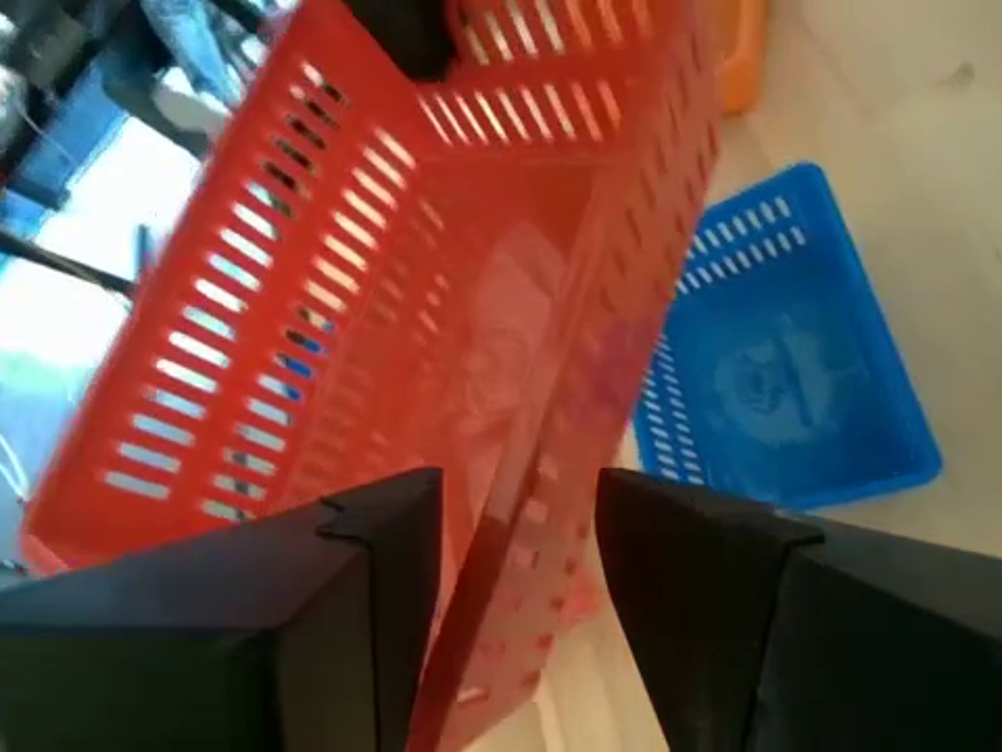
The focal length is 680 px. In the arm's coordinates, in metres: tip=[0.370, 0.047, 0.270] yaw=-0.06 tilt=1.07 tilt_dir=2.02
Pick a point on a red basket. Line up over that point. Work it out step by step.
Red basket: at (403, 299)
Going straight down, the gripper lands at: (524, 499)
Gap right in the picture ≈ -0.074 m
Gap up in the picture ≈ 0.100 m
Picture right, in the arm's axes = (cos(yaw), sin(yaw)) = (cos(-0.06), sin(-0.06)) = (0.998, -0.060)
Picture up, in the arm's axes = (-sin(yaw), cos(yaw)) = (0.060, 0.998)
Move = gap right × picture right + gap up × picture up = -0.074 × (0.998, -0.060) + 0.100 × (0.060, 0.998) = (-0.068, 0.104) m
Goal = tip + move = (0.370, 0.047) + (-0.068, 0.104) = (0.302, 0.151) m
Length of the move = √((-0.068)² + 0.104²) = 0.124 m
Lined up before the move (within 0.02 m)? 0.124 ≥ 0.02, so no
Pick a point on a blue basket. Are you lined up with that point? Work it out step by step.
Blue basket: at (779, 418)
Going straight down, the gripper lands at: (524, 499)
Gap right in the picture ≈ -0.024 m (measured parallel to the ground, though from here the point appears right of the landing spot)
Gap up in the picture ≈ 0.121 m
Picture right, in the arm's axes = (cos(yaw), sin(yaw)) = (cos(-0.06), sin(-0.06)) = (0.998, -0.060)
Picture up, in the arm's axes = (-sin(yaw), cos(yaw)) = (0.060, 0.998)
Move = gap right × picture right + gap up × picture up = -0.024 × (0.998, -0.060) + 0.121 × (0.060, 0.998) = (-0.017, 0.122) m
Goal = tip + move = (0.370, 0.047) + (-0.017, 0.122) = (0.353, 0.169) m
Length of the move = √((-0.017)² + 0.122²) = 0.123 m
Lined up (within 0.02 m)? 0.123 ≥ 0.02, so no
